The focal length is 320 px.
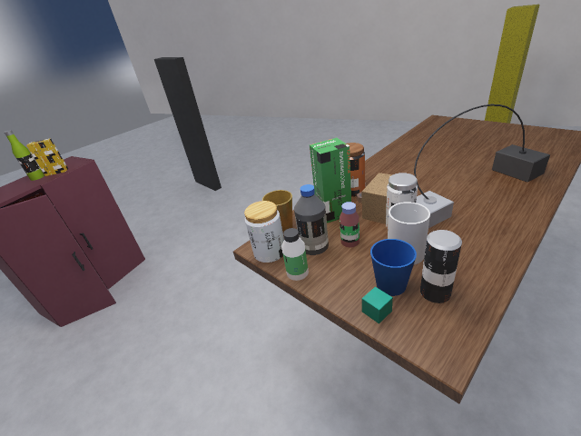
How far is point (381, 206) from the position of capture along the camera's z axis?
0.777m

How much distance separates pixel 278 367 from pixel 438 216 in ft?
2.980

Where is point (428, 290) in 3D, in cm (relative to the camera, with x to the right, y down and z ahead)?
(24.8, 12.9, 57.4)

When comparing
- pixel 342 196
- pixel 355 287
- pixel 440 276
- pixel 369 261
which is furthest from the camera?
pixel 342 196

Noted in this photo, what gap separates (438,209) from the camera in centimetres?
74.6

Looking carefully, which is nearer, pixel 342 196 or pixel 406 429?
pixel 342 196

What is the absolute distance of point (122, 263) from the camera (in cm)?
187.6

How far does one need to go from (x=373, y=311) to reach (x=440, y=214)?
337mm

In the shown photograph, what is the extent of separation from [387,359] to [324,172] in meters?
0.892

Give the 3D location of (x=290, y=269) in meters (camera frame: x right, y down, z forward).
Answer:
(-0.001, 0.107, 0.668)

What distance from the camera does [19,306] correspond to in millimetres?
1815

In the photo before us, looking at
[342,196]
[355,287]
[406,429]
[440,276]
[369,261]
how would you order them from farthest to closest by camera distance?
1. [406,429]
2. [342,196]
3. [369,261]
4. [355,287]
5. [440,276]

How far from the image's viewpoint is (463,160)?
1017 millimetres

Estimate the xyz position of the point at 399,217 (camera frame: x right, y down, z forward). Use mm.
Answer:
(238, -1, 695)

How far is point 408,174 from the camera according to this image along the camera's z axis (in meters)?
0.721

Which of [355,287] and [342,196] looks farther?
[342,196]

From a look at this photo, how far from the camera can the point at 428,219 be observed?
621 mm

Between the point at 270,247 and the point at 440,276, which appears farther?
the point at 270,247

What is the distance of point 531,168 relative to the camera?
84.2cm

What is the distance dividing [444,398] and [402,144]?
2.985 feet

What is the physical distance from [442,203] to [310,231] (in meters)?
0.331

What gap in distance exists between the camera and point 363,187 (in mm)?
920

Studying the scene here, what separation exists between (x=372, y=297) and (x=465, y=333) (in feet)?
0.513
